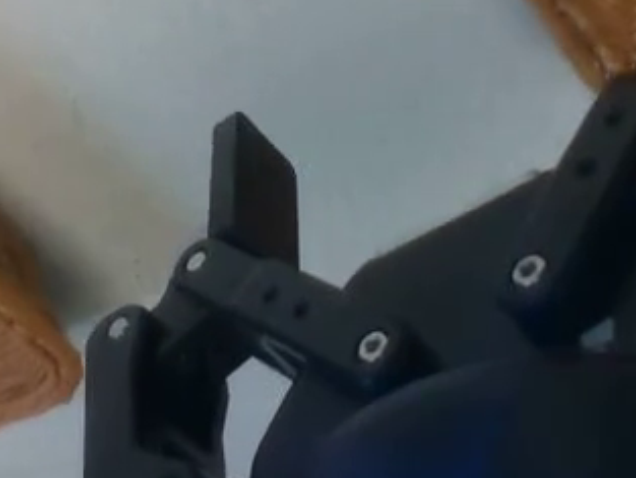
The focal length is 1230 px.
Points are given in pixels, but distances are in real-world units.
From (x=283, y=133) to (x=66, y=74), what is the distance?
0.094m

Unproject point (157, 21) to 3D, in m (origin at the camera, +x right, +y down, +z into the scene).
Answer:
(-0.062, -0.085, 0.476)

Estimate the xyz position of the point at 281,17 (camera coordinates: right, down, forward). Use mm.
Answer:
(-14, -86, 475)

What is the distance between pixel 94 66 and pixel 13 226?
111 mm

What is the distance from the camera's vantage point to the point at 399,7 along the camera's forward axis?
0.471m

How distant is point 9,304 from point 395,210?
17.5 centimetres

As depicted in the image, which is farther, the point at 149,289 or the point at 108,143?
the point at 149,289

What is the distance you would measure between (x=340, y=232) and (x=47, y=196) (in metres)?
0.134

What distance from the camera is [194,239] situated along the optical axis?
1.892ft

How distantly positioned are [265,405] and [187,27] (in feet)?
0.893

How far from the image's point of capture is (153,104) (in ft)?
1.674

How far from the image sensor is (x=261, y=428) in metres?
0.707

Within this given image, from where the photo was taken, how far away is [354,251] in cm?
58.3

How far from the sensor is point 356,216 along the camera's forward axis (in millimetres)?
564

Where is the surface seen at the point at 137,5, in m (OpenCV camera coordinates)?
(-0.069, -0.090, 0.470)

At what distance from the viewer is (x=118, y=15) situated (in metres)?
0.474

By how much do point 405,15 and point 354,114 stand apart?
56mm

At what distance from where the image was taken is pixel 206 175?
0.544 meters

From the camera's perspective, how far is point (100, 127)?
1.708 ft
